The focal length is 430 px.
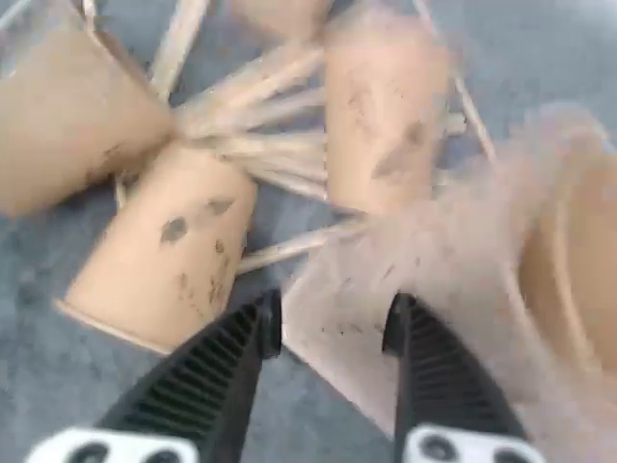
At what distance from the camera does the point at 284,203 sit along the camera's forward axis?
26.6 cm

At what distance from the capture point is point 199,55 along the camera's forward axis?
0.26m

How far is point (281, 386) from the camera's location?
0.851 feet

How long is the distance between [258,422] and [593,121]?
32.1 cm

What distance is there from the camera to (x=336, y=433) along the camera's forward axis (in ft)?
0.87

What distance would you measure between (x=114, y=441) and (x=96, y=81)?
0.17 meters

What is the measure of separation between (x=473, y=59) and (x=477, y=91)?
0.076 ft

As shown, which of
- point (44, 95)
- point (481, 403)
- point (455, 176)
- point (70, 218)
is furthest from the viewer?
point (455, 176)

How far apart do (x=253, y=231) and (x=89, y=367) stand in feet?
0.38

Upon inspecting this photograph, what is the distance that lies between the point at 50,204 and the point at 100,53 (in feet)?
0.27

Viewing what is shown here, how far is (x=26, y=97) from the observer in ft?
0.61

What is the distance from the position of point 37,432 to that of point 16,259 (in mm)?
92

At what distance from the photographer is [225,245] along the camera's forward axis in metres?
0.21

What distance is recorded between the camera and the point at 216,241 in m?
0.20

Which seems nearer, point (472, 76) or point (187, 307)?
point (187, 307)

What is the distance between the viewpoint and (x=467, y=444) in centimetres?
7.6

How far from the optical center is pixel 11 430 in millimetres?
226

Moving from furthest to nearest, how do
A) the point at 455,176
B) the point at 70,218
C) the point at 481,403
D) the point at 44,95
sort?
the point at 455,176, the point at 70,218, the point at 44,95, the point at 481,403

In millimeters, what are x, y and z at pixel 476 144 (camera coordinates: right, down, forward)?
(111, -61, 304)

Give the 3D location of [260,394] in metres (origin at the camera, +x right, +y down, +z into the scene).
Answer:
(-0.033, 0.095, 0.256)

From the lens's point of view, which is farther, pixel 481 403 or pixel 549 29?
pixel 549 29

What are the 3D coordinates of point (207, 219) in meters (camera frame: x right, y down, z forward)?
(-0.051, -0.006, 0.201)

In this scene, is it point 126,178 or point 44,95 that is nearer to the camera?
point 44,95
